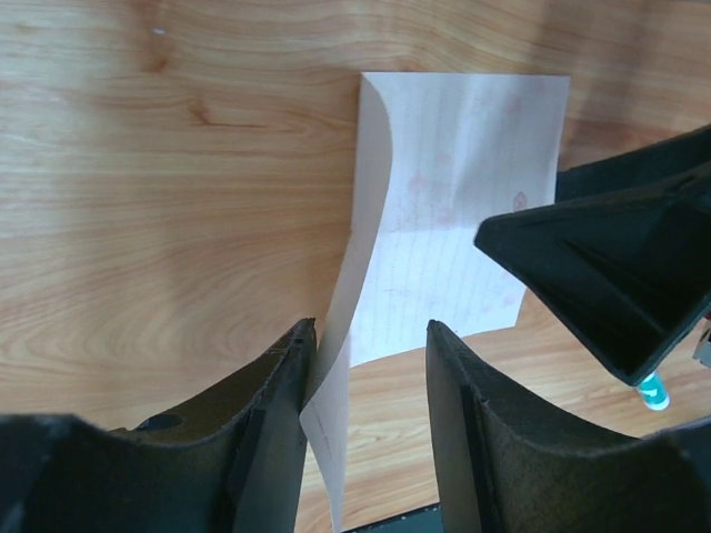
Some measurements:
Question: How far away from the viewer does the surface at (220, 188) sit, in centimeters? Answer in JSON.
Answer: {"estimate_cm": 17.8}

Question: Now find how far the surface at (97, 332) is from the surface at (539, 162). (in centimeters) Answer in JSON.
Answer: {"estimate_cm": 20.9}

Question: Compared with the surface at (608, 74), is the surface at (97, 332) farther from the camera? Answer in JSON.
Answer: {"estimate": false}

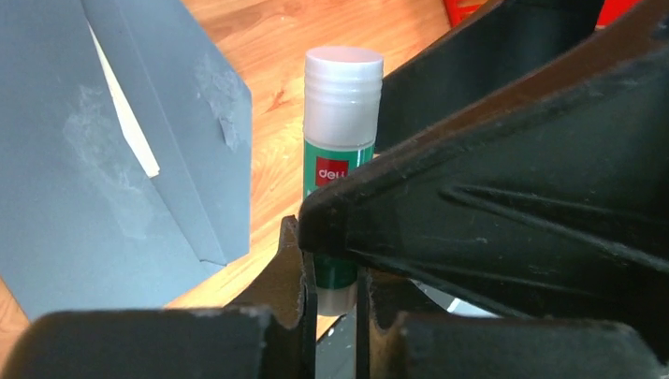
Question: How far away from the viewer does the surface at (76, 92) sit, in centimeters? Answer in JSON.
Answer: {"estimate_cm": 22.1}

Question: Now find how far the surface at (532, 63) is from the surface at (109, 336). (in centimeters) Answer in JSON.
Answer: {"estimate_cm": 13.2}

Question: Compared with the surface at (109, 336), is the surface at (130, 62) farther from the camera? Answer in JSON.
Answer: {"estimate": true}

